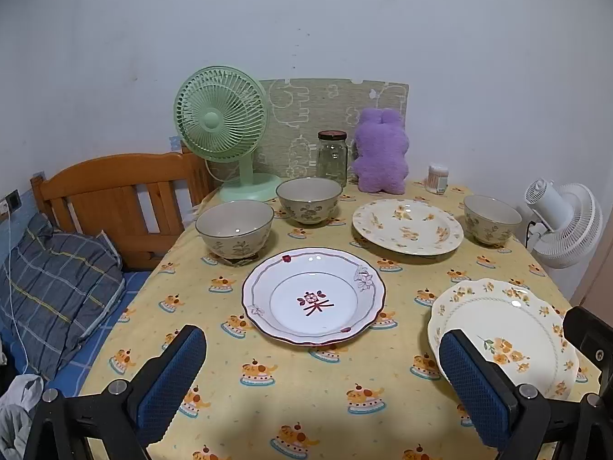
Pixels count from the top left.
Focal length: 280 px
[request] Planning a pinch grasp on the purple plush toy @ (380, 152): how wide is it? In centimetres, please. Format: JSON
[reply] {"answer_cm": 14.1}
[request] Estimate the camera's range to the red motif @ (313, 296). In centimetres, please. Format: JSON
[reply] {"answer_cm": 37.1}
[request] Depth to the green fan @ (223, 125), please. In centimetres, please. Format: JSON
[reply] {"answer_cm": 49.3}
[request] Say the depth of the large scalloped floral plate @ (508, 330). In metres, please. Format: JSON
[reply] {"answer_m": 0.301}
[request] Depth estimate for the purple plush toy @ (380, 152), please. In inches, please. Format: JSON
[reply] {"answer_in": 25.3}
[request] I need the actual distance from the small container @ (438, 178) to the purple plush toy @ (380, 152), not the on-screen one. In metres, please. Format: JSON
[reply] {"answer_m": 0.173}
